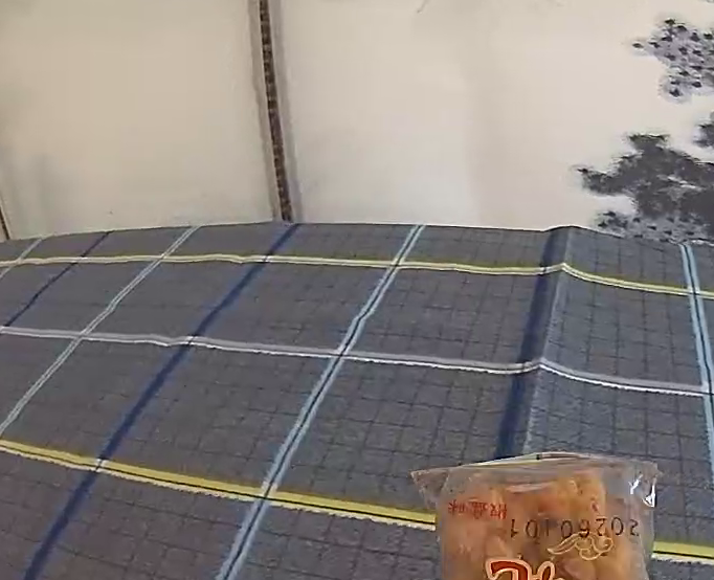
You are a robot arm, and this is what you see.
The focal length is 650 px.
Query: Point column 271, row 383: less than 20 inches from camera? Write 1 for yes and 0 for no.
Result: 1
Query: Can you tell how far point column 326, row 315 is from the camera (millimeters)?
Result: approx. 413 millimeters
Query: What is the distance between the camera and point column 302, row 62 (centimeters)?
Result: approx. 63.4 centimeters
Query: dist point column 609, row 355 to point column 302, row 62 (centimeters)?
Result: approx. 45.0 centimeters
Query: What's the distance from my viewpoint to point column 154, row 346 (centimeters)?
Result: approx. 41.3 centimeters
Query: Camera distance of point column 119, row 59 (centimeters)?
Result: approx. 69.7 centimeters
